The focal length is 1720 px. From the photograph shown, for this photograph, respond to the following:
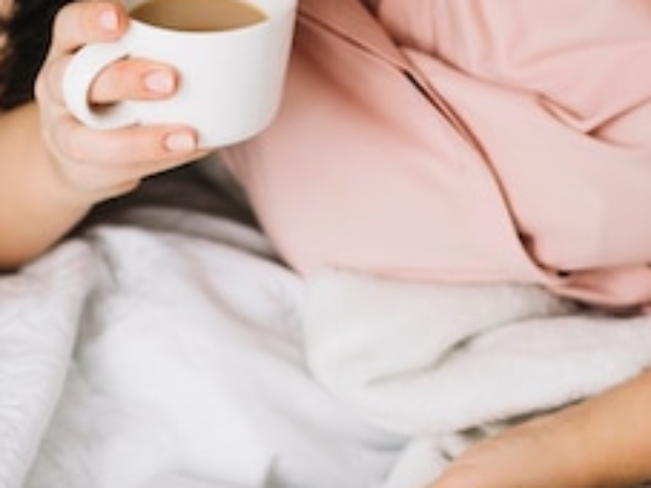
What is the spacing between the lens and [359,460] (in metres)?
1.28

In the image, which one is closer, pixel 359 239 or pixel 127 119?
pixel 127 119

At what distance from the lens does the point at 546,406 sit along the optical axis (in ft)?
4.07

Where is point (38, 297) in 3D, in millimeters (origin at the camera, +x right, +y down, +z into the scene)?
(-214, 39, 1279)

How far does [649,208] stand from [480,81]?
0.50 feet

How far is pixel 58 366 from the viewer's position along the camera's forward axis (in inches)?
47.7

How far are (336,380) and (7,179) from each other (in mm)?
298

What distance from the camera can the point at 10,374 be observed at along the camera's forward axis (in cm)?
120

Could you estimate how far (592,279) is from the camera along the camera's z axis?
1.32 metres

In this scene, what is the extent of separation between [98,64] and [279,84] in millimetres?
118

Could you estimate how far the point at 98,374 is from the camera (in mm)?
1276

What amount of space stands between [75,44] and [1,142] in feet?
1.03

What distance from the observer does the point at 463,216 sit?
4.21 ft

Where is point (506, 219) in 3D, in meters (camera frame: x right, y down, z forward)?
(0.13, -0.02, 1.27)

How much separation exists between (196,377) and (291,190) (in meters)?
0.18

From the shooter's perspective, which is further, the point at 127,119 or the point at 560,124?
the point at 560,124

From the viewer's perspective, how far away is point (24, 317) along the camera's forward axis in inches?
49.4

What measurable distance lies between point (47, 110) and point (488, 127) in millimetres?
323

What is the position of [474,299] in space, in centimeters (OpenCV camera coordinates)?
(11, 4, 129)

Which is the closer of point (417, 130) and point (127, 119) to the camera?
point (127, 119)

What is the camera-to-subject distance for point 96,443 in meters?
1.23
